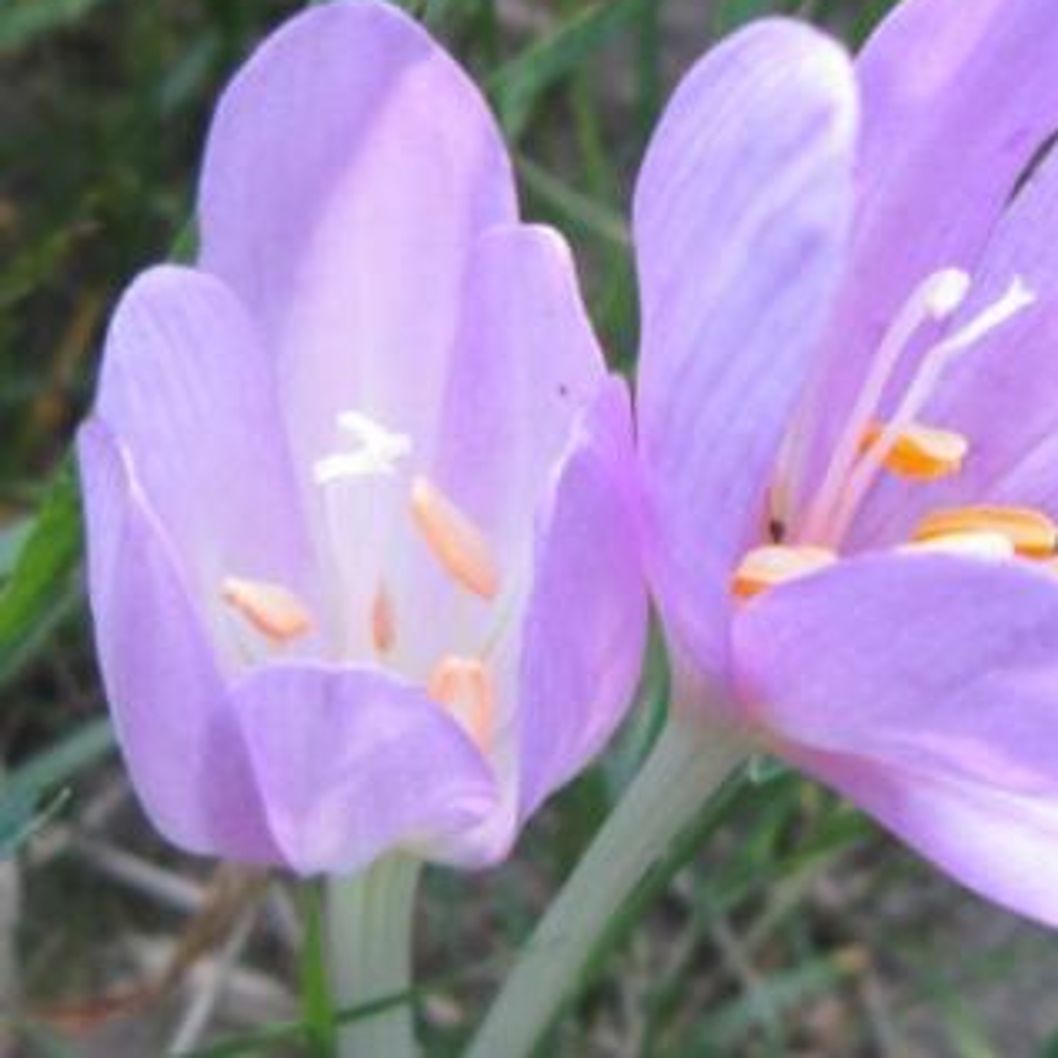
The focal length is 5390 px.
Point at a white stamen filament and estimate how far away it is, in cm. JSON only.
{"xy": [872, 392], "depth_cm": 29.9}
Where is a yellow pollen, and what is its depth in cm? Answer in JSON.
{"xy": [996, 522], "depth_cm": 30.0}
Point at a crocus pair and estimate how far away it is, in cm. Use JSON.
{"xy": [869, 442], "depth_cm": 30.2}
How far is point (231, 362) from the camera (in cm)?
29.0
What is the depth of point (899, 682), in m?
0.271
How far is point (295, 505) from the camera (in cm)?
29.6
